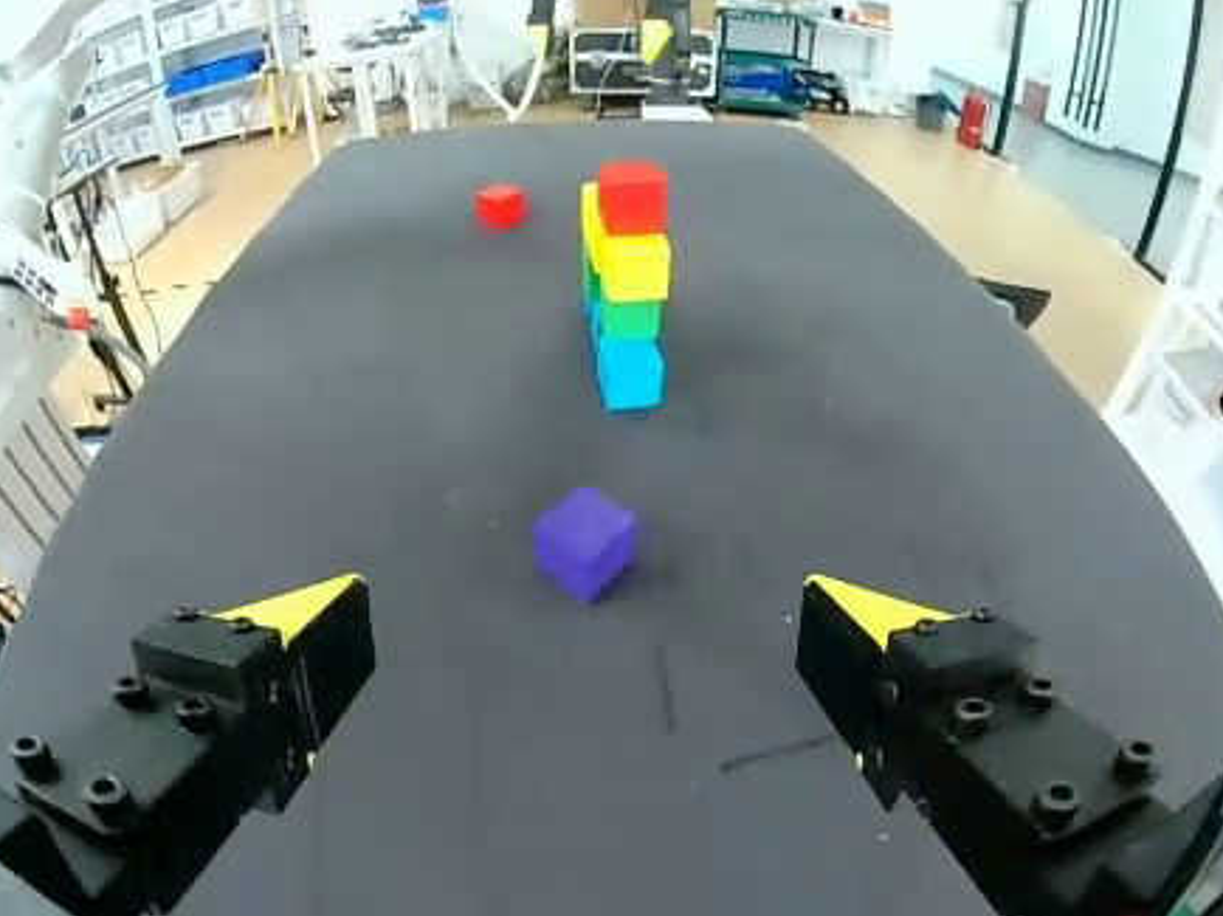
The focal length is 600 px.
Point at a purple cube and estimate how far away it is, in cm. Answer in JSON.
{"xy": [584, 539], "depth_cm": 22.6}
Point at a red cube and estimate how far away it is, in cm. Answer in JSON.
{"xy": [629, 187], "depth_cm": 28.1}
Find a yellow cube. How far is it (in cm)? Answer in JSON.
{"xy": [635, 263], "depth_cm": 29.0}
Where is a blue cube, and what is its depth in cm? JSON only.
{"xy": [629, 367], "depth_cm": 31.5}
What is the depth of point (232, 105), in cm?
358.3
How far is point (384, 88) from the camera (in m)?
3.572
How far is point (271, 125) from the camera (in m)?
3.719
